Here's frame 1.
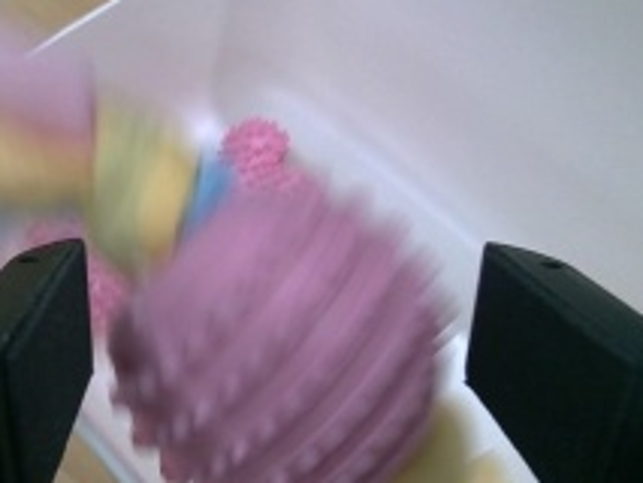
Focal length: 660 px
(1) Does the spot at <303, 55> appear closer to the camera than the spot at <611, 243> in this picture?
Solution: no
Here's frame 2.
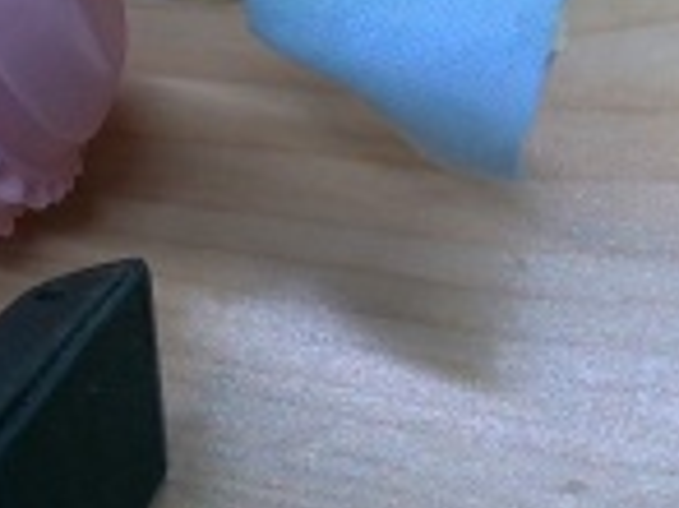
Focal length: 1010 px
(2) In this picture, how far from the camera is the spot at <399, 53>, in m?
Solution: 0.085
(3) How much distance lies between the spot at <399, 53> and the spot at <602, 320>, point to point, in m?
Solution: 0.038
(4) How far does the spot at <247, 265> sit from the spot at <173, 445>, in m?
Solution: 0.022
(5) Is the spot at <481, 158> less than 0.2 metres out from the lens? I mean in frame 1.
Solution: no
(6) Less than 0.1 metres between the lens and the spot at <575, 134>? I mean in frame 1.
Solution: no
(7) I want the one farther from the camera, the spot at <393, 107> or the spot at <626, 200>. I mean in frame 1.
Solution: spot at <393, 107>
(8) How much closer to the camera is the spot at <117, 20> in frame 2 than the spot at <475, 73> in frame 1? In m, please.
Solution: 0.142
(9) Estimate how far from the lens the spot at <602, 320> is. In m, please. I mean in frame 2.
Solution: 0.104
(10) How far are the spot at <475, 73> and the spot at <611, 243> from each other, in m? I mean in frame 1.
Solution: 0.076
